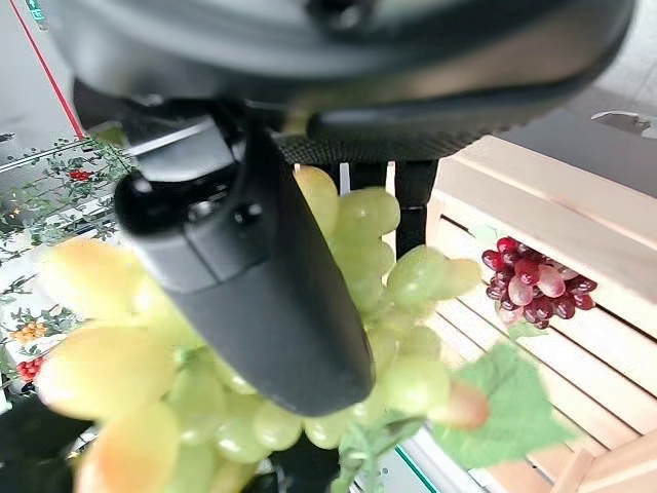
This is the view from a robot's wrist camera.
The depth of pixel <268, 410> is 0.10 meters.
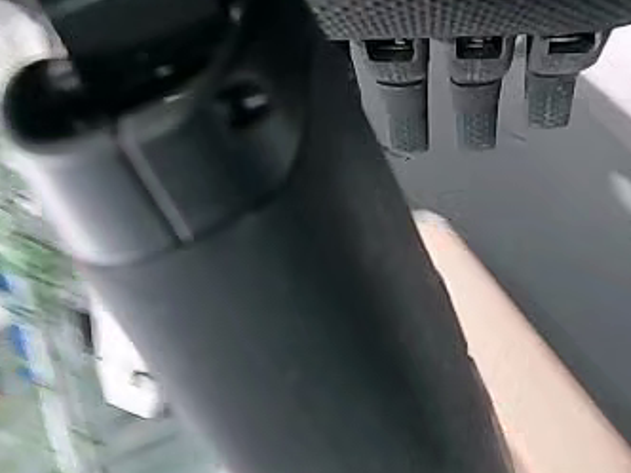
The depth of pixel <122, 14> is 0.05 meters.
